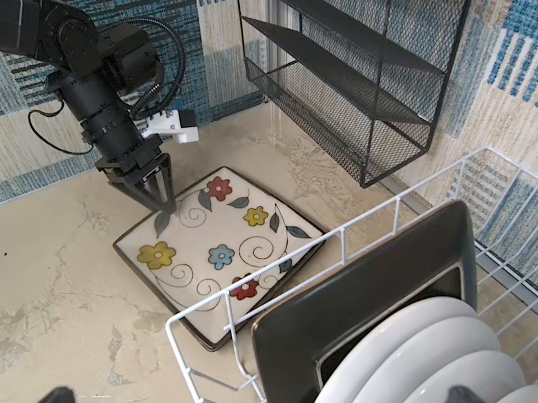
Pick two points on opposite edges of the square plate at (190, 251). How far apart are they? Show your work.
True size: about 21.3 cm
Edge pixels: (161, 299), (272, 195)
Apparent size = sqrt((272 - 161)^2 + (299 - 195)^2) = 152 px
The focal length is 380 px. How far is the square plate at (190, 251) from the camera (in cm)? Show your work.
Depth = focal length * true size / apparent size = 380 * 21.3 / 152 = 53.2 cm
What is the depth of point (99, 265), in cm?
52.6
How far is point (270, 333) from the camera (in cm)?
22.8
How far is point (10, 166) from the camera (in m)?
0.662
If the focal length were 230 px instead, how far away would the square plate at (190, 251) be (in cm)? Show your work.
Depth = focal length * true size / apparent size = 230 * 21.3 / 152 = 32.2 cm
